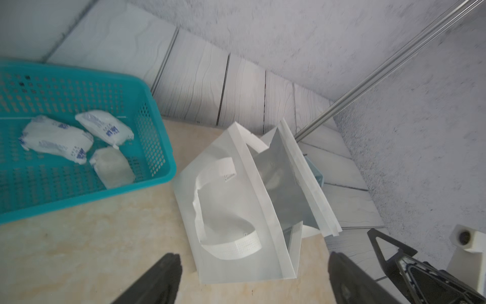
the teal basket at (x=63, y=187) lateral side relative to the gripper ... Left
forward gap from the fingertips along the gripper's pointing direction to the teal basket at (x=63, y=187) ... 0.214 metres
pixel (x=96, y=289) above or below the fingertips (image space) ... Below
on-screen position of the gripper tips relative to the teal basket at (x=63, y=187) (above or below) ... Below
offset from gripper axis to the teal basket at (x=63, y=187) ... Left 0.366 metres, then down 0.109 metres
